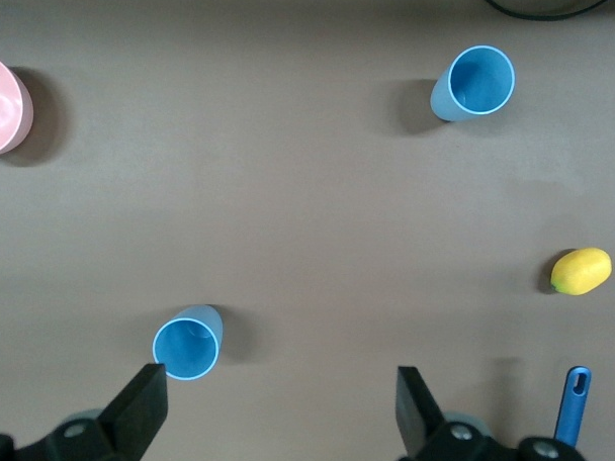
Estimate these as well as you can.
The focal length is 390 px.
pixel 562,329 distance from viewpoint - 582mm.
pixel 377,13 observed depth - 537mm.
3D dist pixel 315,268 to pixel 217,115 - 255mm.
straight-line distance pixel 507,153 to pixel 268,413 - 522mm.
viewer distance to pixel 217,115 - 547mm.
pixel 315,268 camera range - 569mm.
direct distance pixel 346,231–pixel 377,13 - 304mm.
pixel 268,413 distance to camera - 590mm.
